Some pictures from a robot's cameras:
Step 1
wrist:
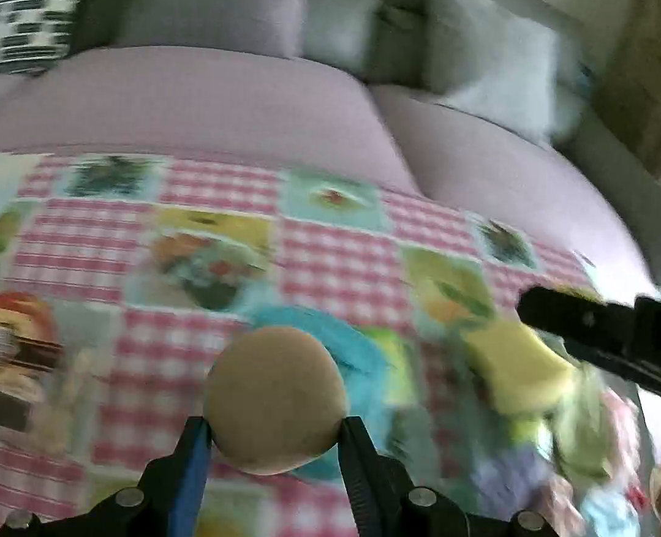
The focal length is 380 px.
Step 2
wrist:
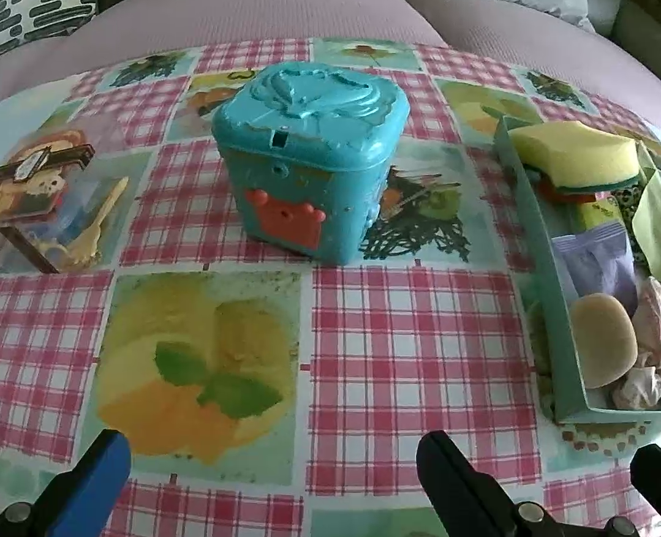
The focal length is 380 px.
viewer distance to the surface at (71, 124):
21 centimeters
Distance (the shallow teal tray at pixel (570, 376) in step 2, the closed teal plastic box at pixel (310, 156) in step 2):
16 centimeters
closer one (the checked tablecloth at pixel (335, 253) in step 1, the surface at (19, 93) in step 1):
The checked tablecloth at pixel (335, 253) in step 1
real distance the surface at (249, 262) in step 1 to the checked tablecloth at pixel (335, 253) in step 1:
8 centimeters
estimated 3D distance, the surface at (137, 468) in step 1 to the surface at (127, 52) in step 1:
81 centimeters
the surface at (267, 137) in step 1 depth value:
49 centimeters
